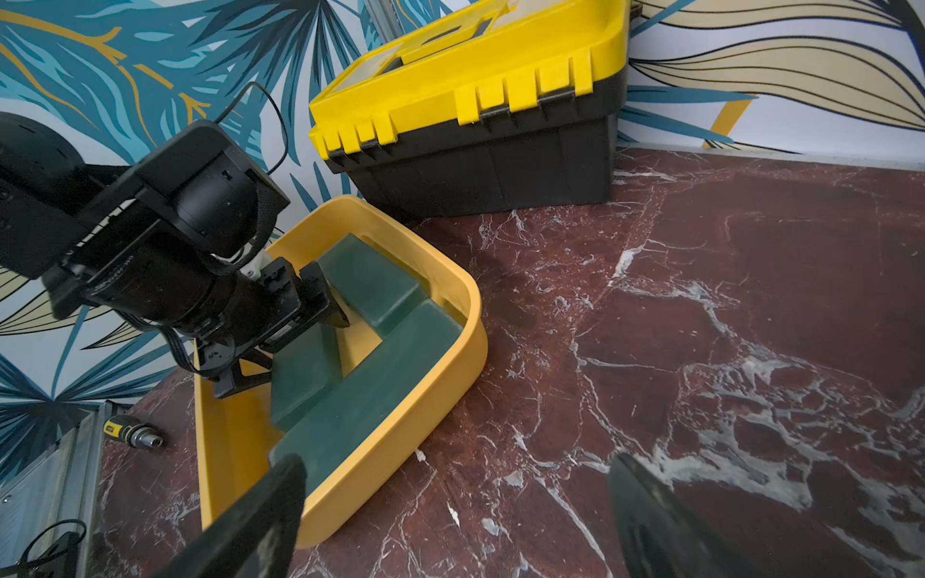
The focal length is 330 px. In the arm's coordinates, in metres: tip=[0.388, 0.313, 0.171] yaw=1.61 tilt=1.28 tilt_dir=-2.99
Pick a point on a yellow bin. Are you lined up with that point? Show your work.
Yellow bin: at (235, 434)
Going straight down, the gripper lands at: (544, 558)
Offset right in the image ~ -0.260 m
Offset up in the image ~ 0.089 m
Image right, in the arm's axes = (cos(yaw), sin(yaw)) = (cos(1.61), sin(1.61)) = (-0.039, 0.999)
Image up, in the arm's axes = (-sin(yaw), cos(yaw)) = (-0.999, -0.039)
Move = offset right * image right + offset up * image up = -0.260 * (-0.039, 0.999) + 0.089 * (-0.999, -0.039) = (-0.079, -0.263) m
Goal = tip + move = (0.388, 0.313) + (-0.079, -0.263) = (0.309, 0.050) m
Length of the move = sqrt((-0.079)**2 + (-0.263)**2) = 0.275 m
Lined up (within 0.02 m)? 0.275 >= 0.02, so no
